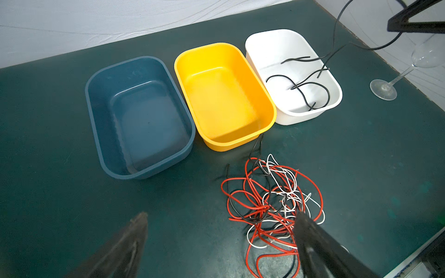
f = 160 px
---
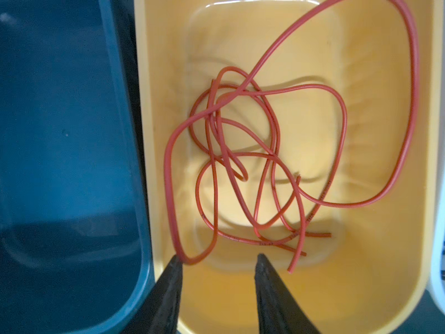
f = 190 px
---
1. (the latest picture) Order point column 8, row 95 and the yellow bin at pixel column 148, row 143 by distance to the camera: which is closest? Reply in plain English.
Looking at point column 8, row 95 and the yellow bin at pixel column 148, row 143, what sits nearer the lens is the yellow bin at pixel column 148, row 143.
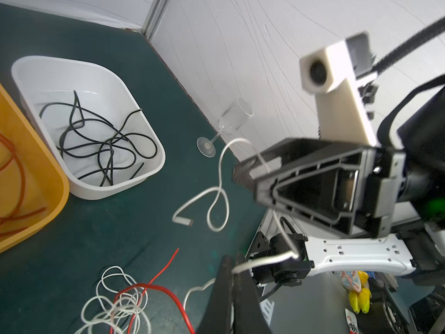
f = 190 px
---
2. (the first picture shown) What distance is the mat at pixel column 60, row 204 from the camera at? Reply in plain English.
The mat at pixel column 60, row 204 is at a depth of 28.1 centimeters.
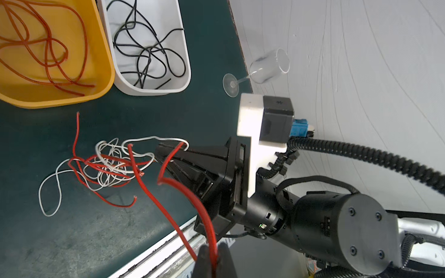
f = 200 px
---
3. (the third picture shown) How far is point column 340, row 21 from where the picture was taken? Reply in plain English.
The distance from the camera to point column 340, row 21 is 43.8 centimeters.
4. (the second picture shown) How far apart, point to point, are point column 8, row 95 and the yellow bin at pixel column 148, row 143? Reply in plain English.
The distance separating point column 8, row 95 and the yellow bin at pixel column 148, row 143 is roughly 15.5 centimeters.
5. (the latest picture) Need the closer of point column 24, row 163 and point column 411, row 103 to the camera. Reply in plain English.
Comparing point column 24, row 163 and point column 411, row 103, the smaller distance from the camera belongs to point column 24, row 163.
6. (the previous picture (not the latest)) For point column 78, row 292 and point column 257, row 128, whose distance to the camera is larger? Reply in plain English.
Ranking point column 78, row 292 and point column 257, row 128 by depth, the farther comes out as point column 257, row 128.
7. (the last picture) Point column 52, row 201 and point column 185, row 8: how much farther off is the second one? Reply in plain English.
Relative to the camera, point column 185, row 8 is deeper than point column 52, row 201 by 23.7 centimeters.
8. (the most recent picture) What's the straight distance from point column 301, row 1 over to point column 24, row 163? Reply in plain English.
The distance separating point column 301, row 1 and point column 24, row 163 is roughly 70.4 centimeters.
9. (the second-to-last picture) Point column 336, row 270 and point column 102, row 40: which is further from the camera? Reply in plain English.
Between point column 336, row 270 and point column 102, row 40, the object deeper in the scene is point column 102, row 40.
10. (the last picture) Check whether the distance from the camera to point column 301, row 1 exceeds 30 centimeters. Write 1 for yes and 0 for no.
1
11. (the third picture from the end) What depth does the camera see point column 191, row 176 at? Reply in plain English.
Point column 191, row 176 has a depth from the camera of 16.1 centimeters.
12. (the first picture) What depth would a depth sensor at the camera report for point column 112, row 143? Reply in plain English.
Point column 112, row 143 is at a depth of 30.6 centimeters.
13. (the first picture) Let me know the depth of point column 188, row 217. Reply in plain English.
The depth of point column 188, row 217 is 28.2 centimeters.
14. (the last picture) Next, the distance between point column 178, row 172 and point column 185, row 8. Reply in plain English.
distance from point column 178, row 172 to point column 185, row 8 is roughly 48.1 centimeters
